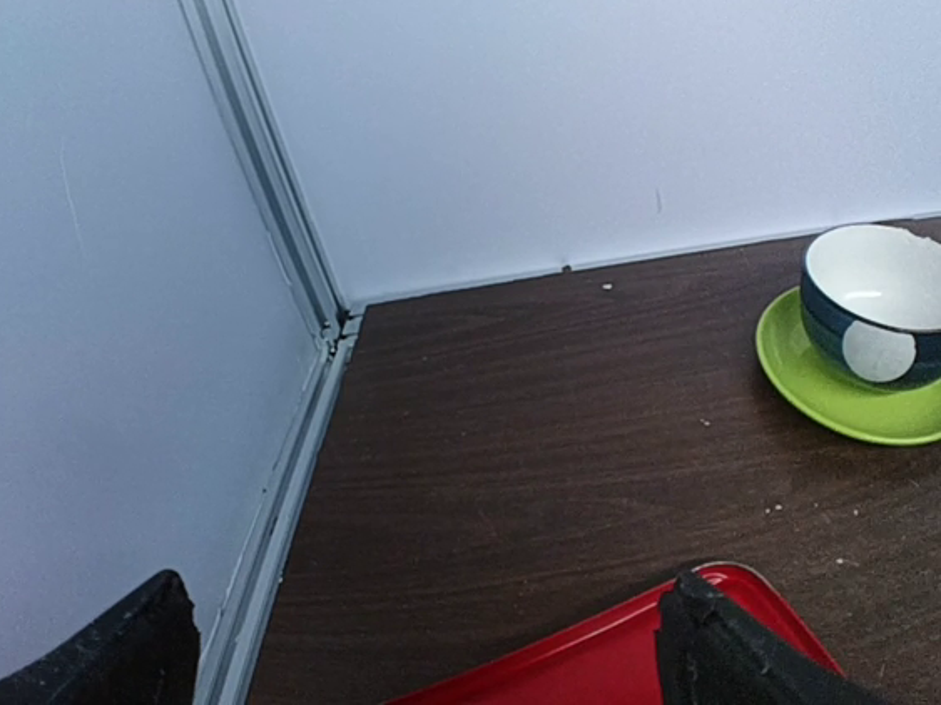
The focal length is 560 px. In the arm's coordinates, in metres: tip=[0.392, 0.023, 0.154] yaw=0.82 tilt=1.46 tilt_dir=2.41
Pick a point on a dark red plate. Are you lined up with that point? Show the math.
Dark red plate: pixel (597, 662)
Spot straight below the gripper: below the picture
Gap right in the picture ≈ 0.038 m
Gap up in the picture ≈ 0.043 m
Picture right, in the arm's axes = (cos(yaw), sin(yaw)) = (cos(0.82), sin(0.82)) = (0.682, 0.731)
Picture up, in the arm's axes = (-sin(yaw), cos(yaw)) = (-0.731, 0.682)
Move = gap right × picture right + gap up × picture up = 0.038 × (0.682, 0.731) + 0.043 × (-0.731, 0.682) = (-0.006, 0.057) m
Goal = tip + move = (0.392, 0.023) + (-0.006, 0.057) = (0.386, 0.080) m
Length of the move = √((-0.006)² + 0.057²) = 0.057 m
Lined up (within 0.02 m)? 0.057 ≥ 0.02, so no
